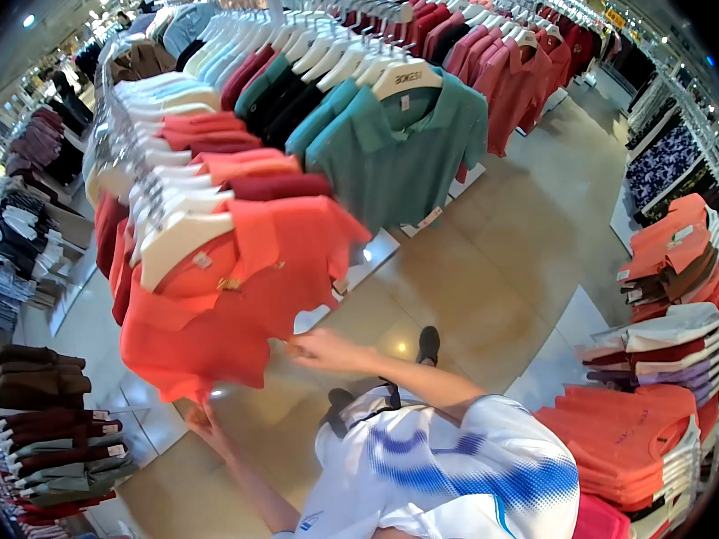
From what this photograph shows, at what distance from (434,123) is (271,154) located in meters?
0.30

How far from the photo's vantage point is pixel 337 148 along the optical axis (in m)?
0.41

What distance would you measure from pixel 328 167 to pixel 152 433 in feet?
6.73

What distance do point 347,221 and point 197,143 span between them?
0.29 m

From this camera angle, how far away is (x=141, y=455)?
1.20 m

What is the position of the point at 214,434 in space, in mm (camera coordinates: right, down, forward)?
(-264, 305, 391)

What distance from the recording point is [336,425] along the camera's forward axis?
1.754ft

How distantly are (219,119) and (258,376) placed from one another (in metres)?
0.67

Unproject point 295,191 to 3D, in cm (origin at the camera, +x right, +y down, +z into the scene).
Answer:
(-8.7, -10.8, 36.3)

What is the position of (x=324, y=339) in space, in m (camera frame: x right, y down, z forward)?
(-0.058, 0.119, 0.454)

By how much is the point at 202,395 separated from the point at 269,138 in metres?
0.48

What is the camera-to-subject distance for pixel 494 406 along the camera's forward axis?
12.04 inches

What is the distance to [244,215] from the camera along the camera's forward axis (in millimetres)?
303

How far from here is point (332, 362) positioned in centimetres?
45.1

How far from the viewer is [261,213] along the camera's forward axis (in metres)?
0.32

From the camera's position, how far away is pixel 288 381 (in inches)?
51.61

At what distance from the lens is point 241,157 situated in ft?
1.19

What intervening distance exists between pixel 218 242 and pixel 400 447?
0.37 meters
